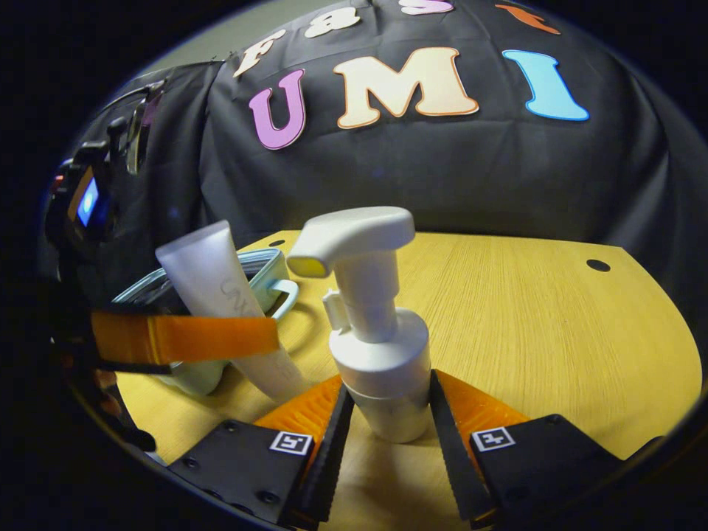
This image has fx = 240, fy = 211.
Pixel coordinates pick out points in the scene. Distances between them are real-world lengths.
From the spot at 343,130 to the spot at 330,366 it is 669 mm.
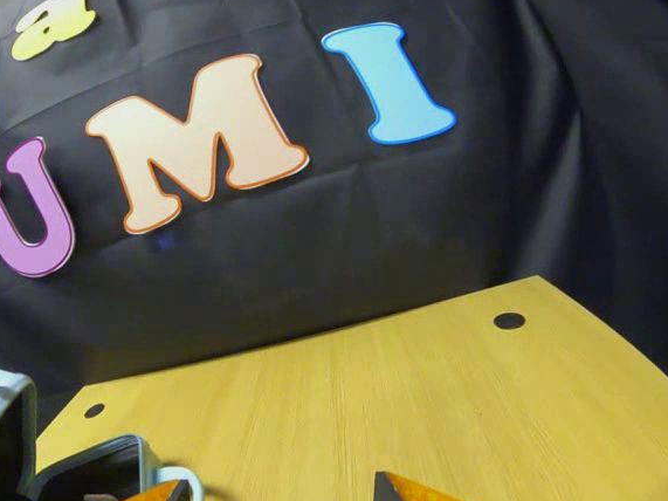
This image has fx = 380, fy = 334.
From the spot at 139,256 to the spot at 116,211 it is 120 mm.
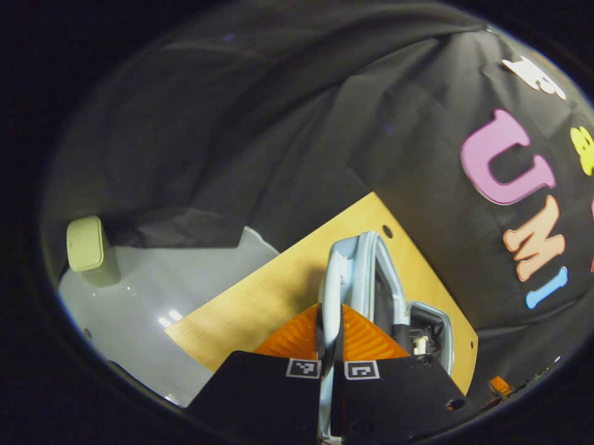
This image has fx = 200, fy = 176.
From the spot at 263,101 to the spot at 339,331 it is 581 mm.
